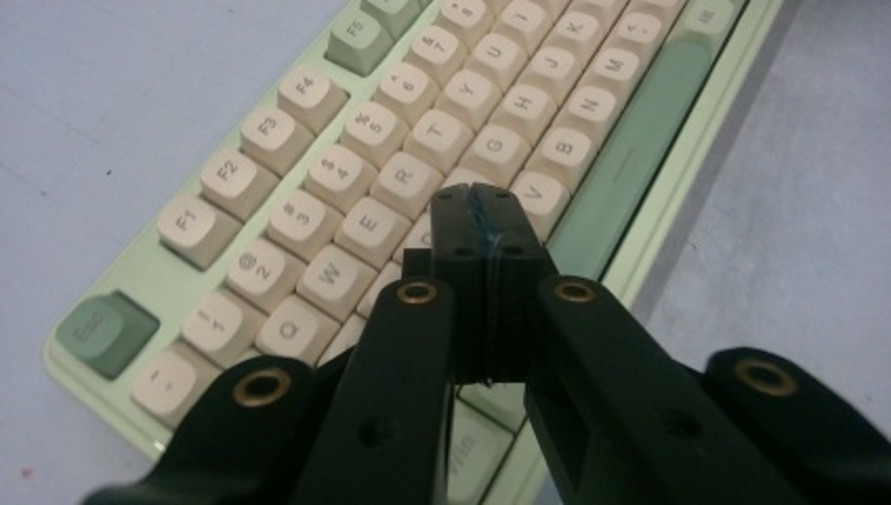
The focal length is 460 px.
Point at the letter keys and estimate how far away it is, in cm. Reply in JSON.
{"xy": [406, 177], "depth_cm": 14.1}
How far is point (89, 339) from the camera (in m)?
0.122
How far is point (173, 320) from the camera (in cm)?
13.2
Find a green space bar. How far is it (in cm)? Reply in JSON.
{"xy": [633, 158], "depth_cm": 13.9}
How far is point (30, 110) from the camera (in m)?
0.213
